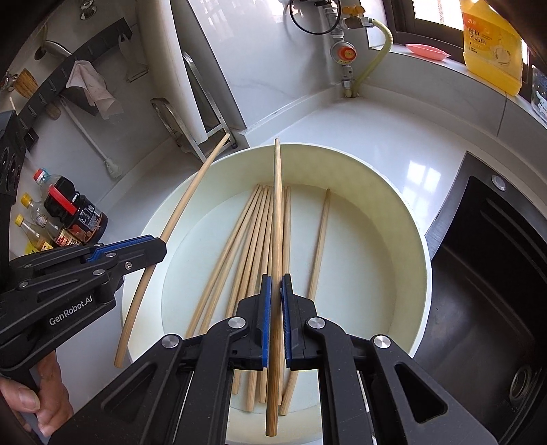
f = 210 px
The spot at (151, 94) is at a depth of 380 millimetres.
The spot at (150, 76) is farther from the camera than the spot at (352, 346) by 274 millimetres.
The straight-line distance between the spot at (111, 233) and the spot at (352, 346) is 539 millimetres.
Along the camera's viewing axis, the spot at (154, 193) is 413 millimetres out.
